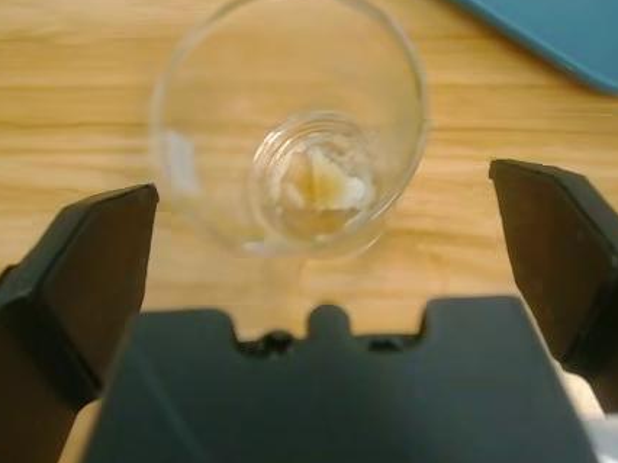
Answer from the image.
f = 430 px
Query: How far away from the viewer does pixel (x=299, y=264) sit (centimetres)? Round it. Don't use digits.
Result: Nineteen centimetres
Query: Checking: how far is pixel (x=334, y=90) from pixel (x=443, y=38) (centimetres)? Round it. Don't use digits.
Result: Five centimetres
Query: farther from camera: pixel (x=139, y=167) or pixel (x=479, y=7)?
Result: Pixel (x=139, y=167)
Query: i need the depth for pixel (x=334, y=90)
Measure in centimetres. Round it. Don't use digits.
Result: Nineteen centimetres
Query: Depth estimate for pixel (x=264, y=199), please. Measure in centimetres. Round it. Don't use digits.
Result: Nineteen centimetres
